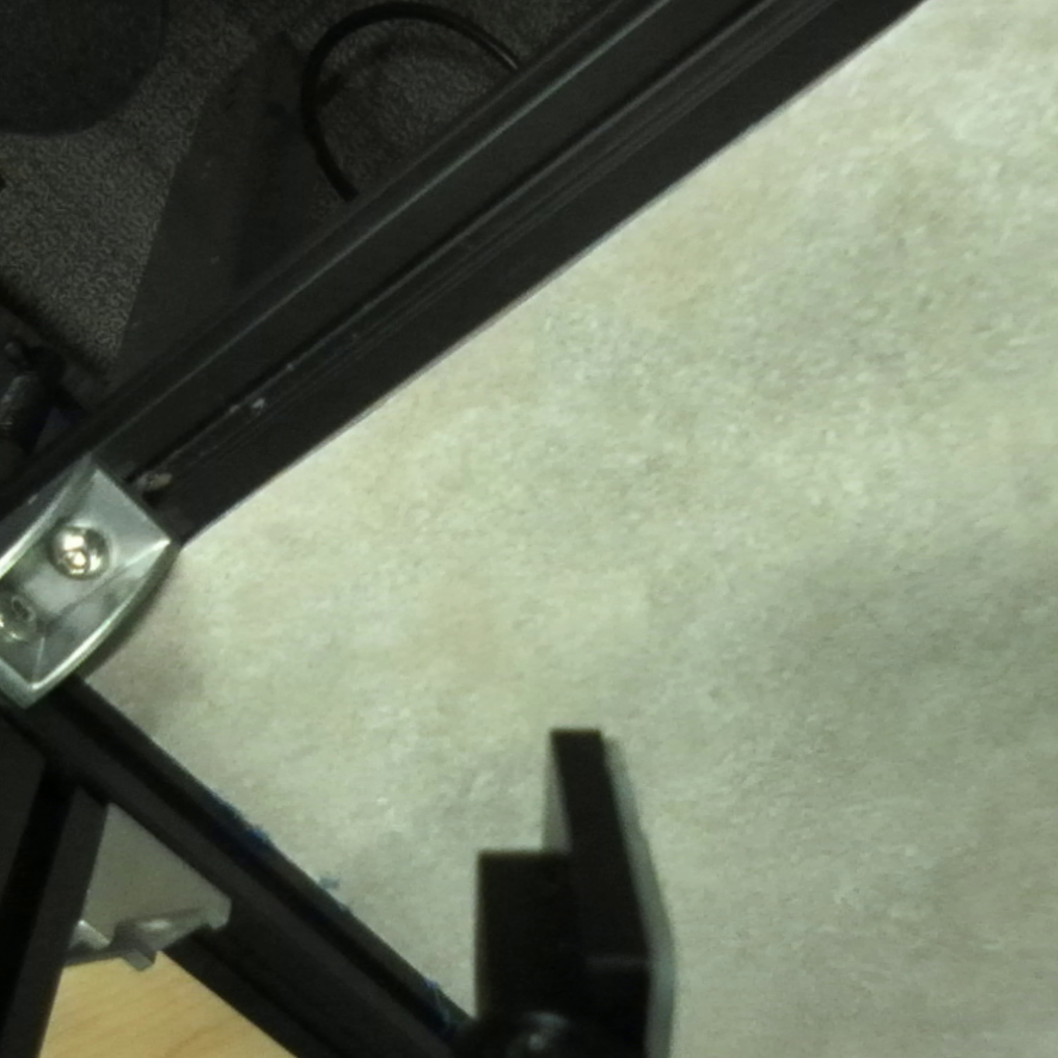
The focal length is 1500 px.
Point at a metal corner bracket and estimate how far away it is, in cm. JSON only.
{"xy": [54, 579], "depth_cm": 22.6}
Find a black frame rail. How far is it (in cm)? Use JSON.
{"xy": [475, 239], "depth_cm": 20.4}
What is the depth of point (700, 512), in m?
0.23
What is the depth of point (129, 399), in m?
0.22
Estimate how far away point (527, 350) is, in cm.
21.3
